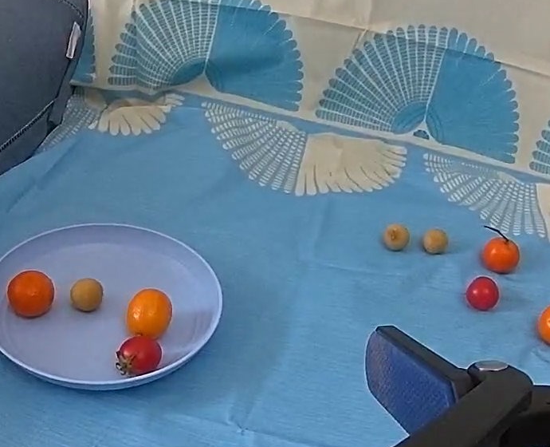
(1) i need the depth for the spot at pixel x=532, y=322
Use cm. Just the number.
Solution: 52
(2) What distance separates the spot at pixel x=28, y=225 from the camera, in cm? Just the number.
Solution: 55
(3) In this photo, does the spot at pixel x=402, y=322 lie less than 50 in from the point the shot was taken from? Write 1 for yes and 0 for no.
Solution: 1
